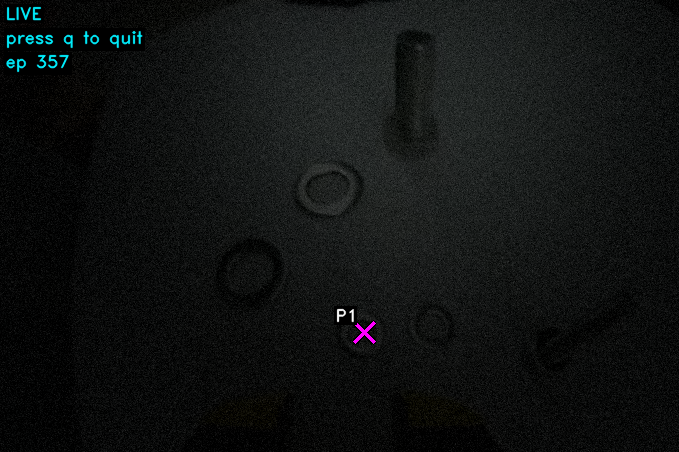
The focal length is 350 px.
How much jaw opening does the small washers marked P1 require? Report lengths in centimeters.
2 centimetres
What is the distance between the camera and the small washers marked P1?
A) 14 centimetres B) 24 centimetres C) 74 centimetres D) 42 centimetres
A
